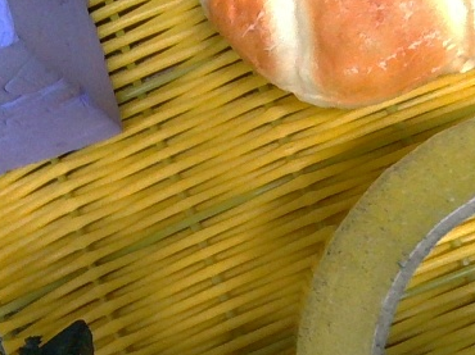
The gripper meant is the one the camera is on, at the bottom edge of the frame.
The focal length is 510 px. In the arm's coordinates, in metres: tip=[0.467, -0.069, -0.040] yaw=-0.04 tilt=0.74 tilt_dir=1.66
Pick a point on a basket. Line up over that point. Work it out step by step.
Basket: at (177, 235)
Going straight down, the gripper lands at: (304, 341)
Error right in the image ≈ -0.037 m
Error up in the image ≈ 0.033 m
Image right, in the arm's axes = (cos(yaw), sin(yaw)) = (cos(-0.04), sin(-0.04)) = (0.999, -0.040)
Image up, in the arm's axes = (-sin(yaw), cos(yaw)) = (0.040, 0.999)
Move = error right × image right + error up × image up = -0.037 × (0.999, -0.040) + 0.033 × (0.040, 0.999) = (-0.036, 0.034) m
Target = tip + move = (0.467, -0.069) + (-0.036, 0.034) = (0.431, -0.035) m
Length of the move = √((-0.036)² + 0.034²) = 0.050 m
Lined up already (within 0.02 m)? 0.050 ≥ 0.02, so no
